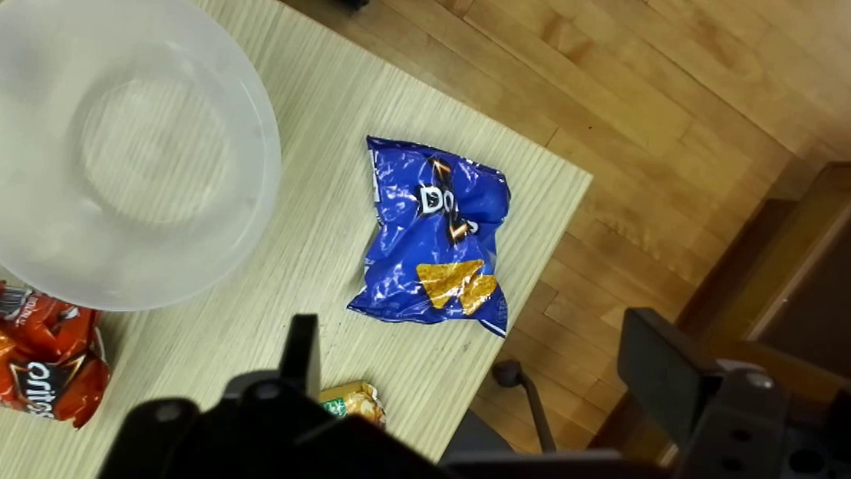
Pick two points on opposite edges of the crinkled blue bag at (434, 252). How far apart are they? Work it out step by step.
Physical span ~ 13.6 cm
Endpoints: (426, 323), (446, 152)
Span in pixels = sqrt((446 - 426)**2 + (323 - 152)**2) = 172 px
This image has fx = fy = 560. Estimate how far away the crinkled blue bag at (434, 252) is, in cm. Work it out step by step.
Distance from the camera = focal length * physical span / span in pixels = 560 * 13.6 / 172 = 44.3 cm
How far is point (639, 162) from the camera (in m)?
1.271
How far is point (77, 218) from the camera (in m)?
0.415
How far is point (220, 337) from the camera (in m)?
0.463
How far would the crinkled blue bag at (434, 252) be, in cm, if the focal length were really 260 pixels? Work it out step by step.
Distance from the camera = focal length * physical span / span in pixels = 260 * 13.6 / 172 = 20.6 cm
